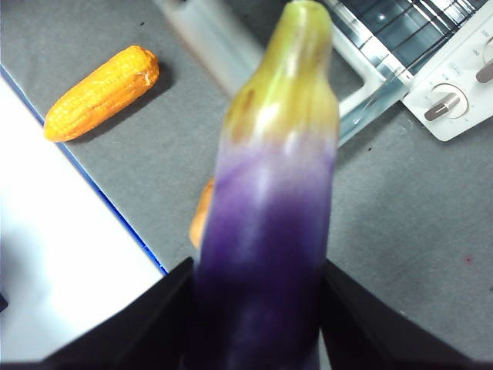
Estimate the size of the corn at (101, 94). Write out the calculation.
Real size ≈ 13.7 cm
Endpoints: (45, 137), (154, 55)
Size in the image = sqrt((154 - 45)^2 + (137 - 55)^2) = 136 px
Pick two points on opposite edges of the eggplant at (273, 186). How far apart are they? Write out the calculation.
Real size ≈ 3.3 cm
Endpoints: (214, 182), (330, 191)
Size in the image = sqrt((330 - 214)^2 + (191 - 182)^2) = 116 px
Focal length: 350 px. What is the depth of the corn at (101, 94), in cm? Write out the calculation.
Distance from the camera = focal length * real size / size in the image = 350 * 13.7 / 136 = 35.3 cm
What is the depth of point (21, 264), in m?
0.34
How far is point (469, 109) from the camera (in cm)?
31.7
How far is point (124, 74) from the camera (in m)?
0.35
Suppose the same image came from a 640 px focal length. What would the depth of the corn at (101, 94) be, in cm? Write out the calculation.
Distance from the camera = focal length * real size / size in the image = 640 * 13.7 / 136 = 64.5 cm
